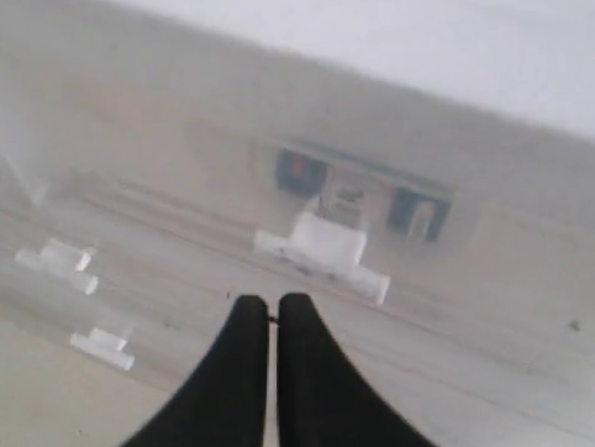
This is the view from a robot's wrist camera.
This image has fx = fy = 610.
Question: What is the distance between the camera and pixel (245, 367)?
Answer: 89 millimetres.

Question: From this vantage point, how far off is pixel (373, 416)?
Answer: 77 millimetres.

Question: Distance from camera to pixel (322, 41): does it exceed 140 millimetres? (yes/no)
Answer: No.

